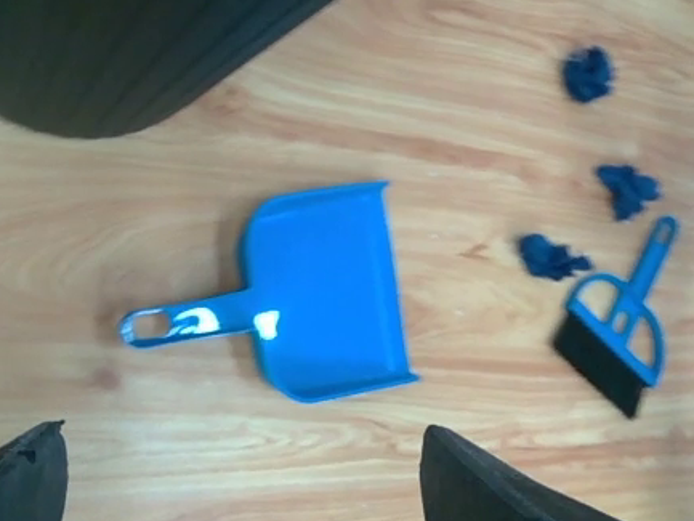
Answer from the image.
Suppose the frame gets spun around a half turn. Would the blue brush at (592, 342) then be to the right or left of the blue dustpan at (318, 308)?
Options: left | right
left
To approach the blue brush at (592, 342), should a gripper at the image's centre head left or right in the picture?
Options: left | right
right
